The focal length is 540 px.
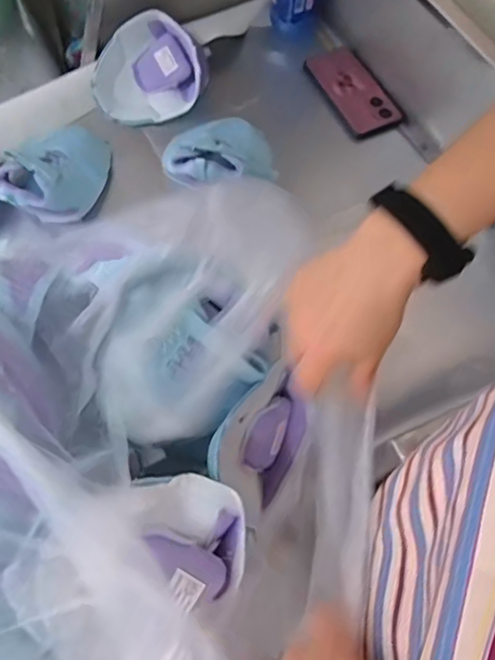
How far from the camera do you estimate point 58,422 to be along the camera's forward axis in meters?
0.43

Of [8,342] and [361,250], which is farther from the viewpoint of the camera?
[8,342]

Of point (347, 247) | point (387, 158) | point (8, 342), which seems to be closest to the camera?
point (347, 247)

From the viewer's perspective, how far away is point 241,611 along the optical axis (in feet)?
1.47

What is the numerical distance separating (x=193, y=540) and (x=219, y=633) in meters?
0.07

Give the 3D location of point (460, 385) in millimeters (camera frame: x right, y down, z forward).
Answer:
(235, 58, 622)

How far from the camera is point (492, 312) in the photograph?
64.1 centimetres

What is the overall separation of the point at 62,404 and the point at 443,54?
63.8 centimetres

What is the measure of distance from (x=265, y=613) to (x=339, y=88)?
669mm

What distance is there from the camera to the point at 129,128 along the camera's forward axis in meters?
0.76

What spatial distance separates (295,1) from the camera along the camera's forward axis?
76.7 cm

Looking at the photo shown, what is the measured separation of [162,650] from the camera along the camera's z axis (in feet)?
1.14

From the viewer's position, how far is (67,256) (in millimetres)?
448

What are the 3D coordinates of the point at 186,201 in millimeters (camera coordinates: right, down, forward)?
(-45, -97, 397)

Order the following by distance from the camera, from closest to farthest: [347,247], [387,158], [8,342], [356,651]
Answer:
[356,651]
[347,247]
[8,342]
[387,158]

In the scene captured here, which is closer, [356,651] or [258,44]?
[356,651]

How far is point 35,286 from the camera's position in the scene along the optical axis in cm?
46.3

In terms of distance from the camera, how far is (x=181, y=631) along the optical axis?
0.35 meters

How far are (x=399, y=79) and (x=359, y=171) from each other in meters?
0.15

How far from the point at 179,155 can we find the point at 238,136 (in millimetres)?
100

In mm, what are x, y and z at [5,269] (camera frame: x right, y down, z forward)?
(-215, -55, 470)

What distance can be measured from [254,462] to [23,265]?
0.28 m
